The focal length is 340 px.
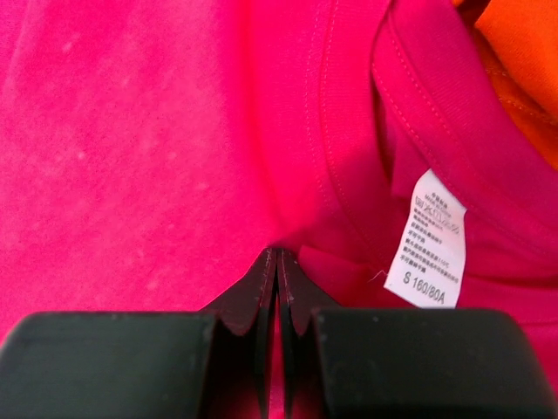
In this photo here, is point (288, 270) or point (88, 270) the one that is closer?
point (288, 270)

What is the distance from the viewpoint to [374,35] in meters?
0.12

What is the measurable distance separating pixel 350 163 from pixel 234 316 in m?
0.08

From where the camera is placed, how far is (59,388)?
0.03m

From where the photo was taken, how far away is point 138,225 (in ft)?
0.48

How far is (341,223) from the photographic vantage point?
134 millimetres

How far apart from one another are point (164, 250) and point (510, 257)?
13.7 cm

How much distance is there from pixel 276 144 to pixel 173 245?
0.202 ft

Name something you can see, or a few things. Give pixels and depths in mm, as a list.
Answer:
- collar [419,96]: 120 mm

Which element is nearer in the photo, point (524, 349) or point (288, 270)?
point (524, 349)

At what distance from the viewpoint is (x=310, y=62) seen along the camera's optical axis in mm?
129

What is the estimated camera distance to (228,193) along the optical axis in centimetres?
14.2

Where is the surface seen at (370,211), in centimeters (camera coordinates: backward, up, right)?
(-13.3, -0.1, 3.7)

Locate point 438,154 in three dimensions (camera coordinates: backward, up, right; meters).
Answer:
(-0.121, 0.019, 0.057)

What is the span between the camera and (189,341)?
0.104 feet

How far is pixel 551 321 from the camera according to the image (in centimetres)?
12.6

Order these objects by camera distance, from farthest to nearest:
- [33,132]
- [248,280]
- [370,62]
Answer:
[33,132]
[370,62]
[248,280]

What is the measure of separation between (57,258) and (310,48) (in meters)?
0.14
